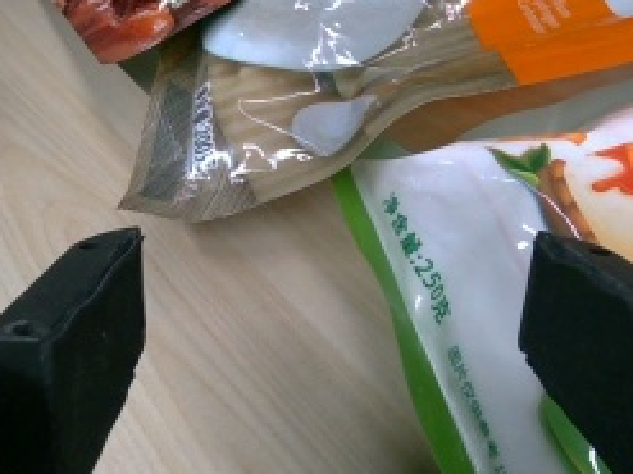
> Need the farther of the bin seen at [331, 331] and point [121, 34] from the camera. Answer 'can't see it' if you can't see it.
can't see it
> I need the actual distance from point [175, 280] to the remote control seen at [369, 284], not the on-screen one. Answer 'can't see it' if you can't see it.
can't see it
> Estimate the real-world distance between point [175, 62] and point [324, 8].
5.7 centimeters
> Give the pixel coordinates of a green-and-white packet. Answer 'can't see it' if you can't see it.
[477, 288]
